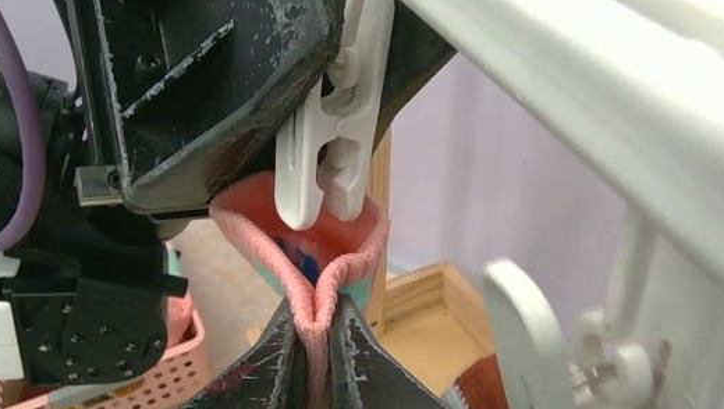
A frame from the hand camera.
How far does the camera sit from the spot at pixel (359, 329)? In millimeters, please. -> It's 116 millimetres away.
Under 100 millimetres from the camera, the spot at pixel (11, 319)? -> no
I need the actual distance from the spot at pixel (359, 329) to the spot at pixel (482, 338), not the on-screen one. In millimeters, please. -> Somewhere around 534 millimetres.
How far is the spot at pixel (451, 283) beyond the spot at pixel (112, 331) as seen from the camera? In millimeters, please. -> The spot at pixel (451, 283) sits 390 millimetres further back.
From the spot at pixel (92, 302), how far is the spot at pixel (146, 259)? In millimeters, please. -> That's roughly 30 millimetres.
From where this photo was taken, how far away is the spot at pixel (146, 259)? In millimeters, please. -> The depth is 270 millimetres.
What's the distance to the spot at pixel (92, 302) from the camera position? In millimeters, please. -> 256 millimetres from the camera.
